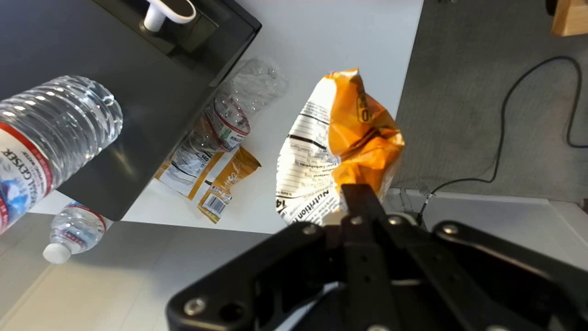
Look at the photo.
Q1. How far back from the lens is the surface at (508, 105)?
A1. Approx. 127.9 centimeters

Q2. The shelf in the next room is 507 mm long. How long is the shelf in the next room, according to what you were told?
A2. The shelf in the next room is 507 mm long.

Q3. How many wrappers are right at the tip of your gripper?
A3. Just one.

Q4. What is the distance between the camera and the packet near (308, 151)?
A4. Approx. 18.3 centimeters

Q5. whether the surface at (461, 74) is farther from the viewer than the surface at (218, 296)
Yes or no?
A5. Yes

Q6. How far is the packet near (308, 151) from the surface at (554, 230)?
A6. Approx. 152.9 centimeters

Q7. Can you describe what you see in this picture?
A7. My black gripper is at a crumpled orange and white wrapper above a white surface, with clear plastic bottles, another wrapper and a dark bin-like object nearby.

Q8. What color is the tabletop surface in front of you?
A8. The tabletop is white.

